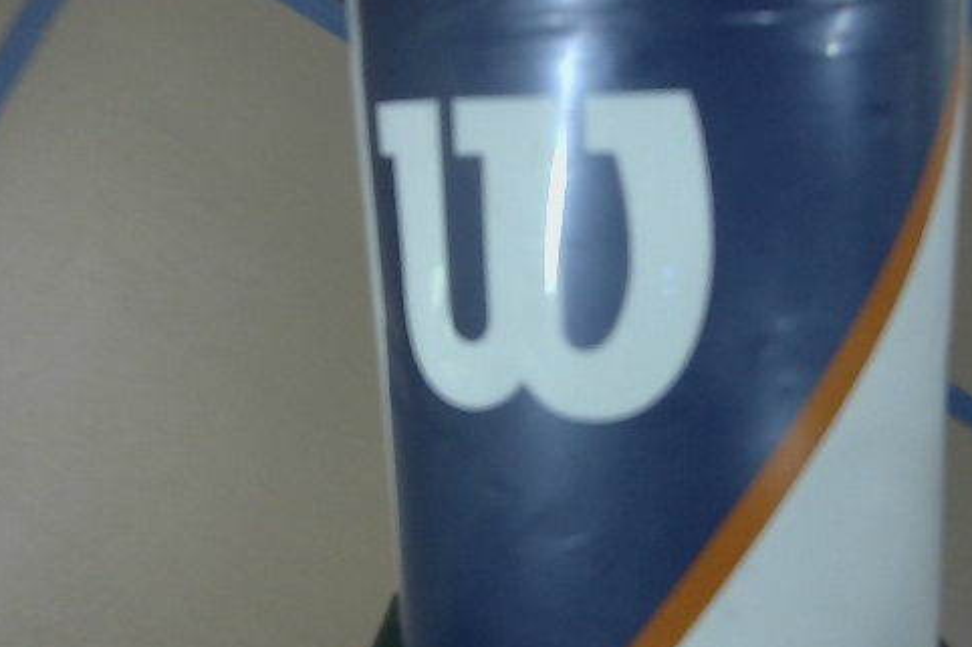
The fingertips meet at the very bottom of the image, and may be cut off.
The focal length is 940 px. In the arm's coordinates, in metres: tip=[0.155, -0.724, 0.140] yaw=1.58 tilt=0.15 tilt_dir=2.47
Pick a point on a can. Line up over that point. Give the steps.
Can: pixel (658, 39)
Going straight down, the gripper lands at: (577, 479)
Gap right in the picture: about -0.009 m (measured parallel to the ground, though from here the point appears right of the landing spot)
Gap up in the picture: about 0.080 m
Picture right, in the arm's axes = (cos(yaw), sin(yaw)) = (cos(1.58), sin(1.58)) = (-0.009, 1.000)
Picture up, in the arm's axes = (-sin(yaw), cos(yaw)) = (-1.000, -0.009)
Move = gap right * picture right + gap up * picture up = -0.009 * (-0.009, 1.000) + 0.080 * (-1.000, -0.009) = (-0.080, -0.010) m
New position = tip + move = (0.155, -0.724) + (-0.080, -0.010) = (0.075, -0.734) m
Distance to move = sqrt((-0.080)^2 + (-0.010)^2) = 0.081 m
Lined up already (within 0.02 m)? 0.081 >= 0.02, so no
